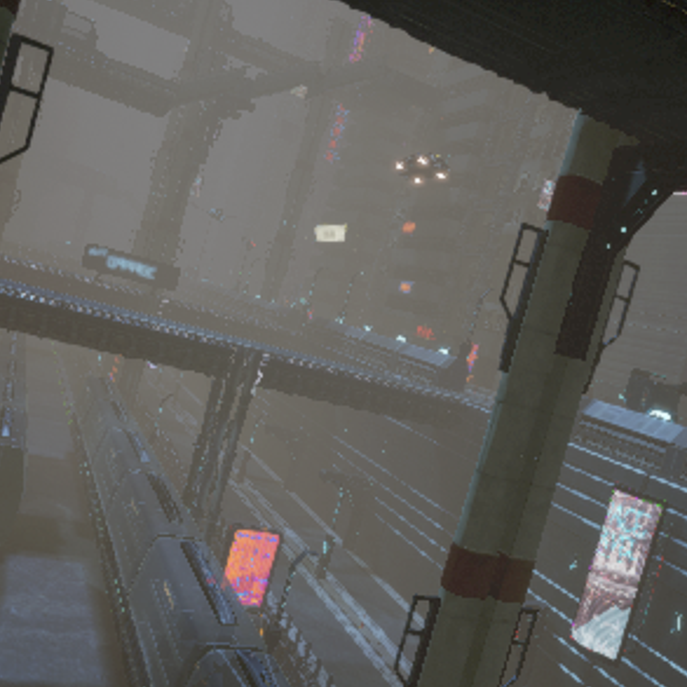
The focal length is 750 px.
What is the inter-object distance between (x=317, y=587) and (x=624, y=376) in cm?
2282

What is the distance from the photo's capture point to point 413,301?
70.7 m

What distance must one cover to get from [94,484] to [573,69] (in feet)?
116

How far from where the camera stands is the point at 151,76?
65082 mm

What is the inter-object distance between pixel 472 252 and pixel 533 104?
1355cm

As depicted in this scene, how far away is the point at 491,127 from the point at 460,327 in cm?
1773

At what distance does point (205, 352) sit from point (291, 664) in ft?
48.1

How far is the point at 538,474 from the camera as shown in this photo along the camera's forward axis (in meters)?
18.1

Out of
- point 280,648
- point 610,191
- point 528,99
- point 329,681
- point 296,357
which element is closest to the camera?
point 610,191

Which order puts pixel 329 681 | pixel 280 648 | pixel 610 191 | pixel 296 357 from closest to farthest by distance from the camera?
pixel 610 191, pixel 329 681, pixel 280 648, pixel 296 357

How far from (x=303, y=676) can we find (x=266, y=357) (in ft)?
51.5

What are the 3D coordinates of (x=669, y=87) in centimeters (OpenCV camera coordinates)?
(579, -456, 1363)

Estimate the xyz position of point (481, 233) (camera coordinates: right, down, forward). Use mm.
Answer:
(12328, -9887, 68030)

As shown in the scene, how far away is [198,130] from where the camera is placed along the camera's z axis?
7231cm

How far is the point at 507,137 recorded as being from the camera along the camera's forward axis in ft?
223

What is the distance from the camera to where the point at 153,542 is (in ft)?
93.4

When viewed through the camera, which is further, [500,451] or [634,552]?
[634,552]

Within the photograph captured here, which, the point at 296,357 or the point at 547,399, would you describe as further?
the point at 296,357

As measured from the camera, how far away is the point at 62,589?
34569mm

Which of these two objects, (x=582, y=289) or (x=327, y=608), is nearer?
(x=582, y=289)

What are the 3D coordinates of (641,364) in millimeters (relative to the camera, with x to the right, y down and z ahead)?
(17997, 1300, 46268)

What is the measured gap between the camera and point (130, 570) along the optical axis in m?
30.0

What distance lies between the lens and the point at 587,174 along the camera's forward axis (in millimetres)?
17416
